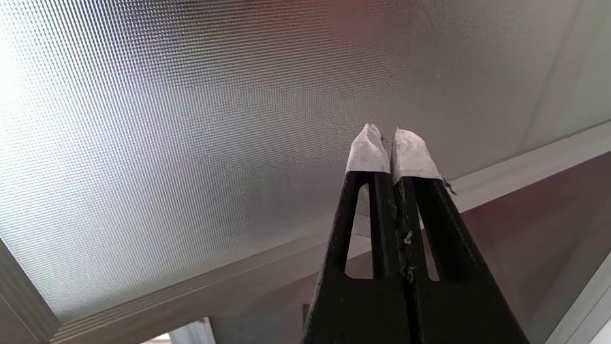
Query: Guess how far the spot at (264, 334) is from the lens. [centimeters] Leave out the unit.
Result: 68.4
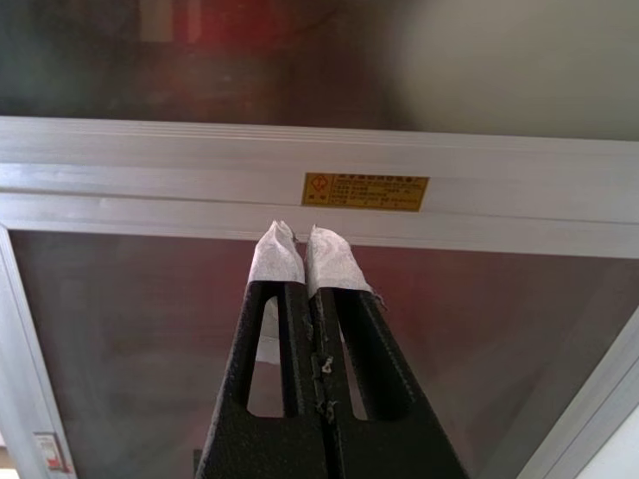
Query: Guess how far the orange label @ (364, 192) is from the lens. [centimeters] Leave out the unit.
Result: 40.2
